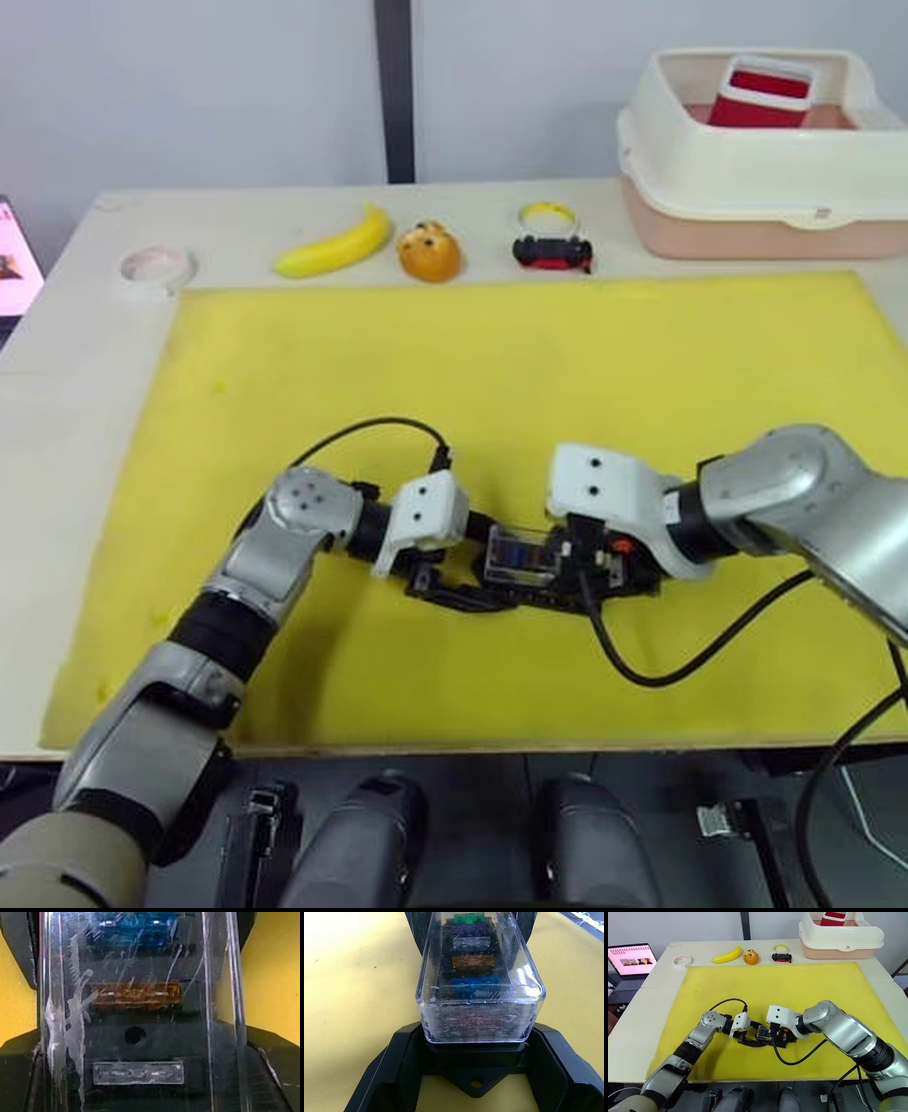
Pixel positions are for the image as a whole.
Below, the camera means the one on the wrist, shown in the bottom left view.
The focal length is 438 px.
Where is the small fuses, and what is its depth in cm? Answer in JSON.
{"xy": [138, 1074], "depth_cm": 8.5}
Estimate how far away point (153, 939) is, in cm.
9.0
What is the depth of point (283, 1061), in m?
0.07
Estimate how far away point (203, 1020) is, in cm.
8.7
